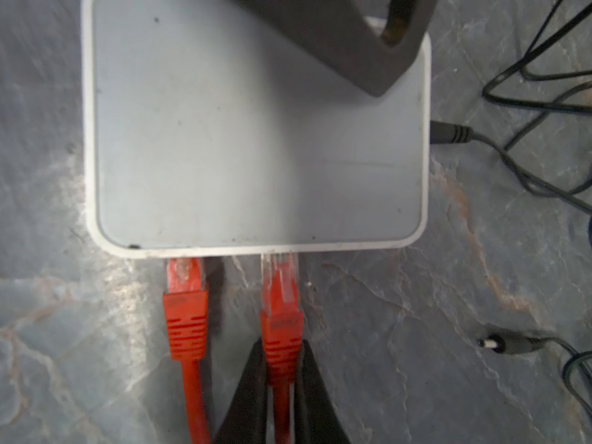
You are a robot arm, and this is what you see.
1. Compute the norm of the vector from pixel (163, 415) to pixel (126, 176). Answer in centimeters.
Roughly 8.1 centimeters.
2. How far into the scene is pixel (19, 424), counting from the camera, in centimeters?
The camera is 7.6 centimeters from pixel (19, 424).
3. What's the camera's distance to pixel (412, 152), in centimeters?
That's 8.8 centimeters.
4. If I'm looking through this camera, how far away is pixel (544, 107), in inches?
The camera is 5.2 inches from pixel (544, 107).
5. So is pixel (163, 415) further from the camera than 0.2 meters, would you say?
no
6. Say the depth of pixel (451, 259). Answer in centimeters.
Approximately 12.3 centimeters.
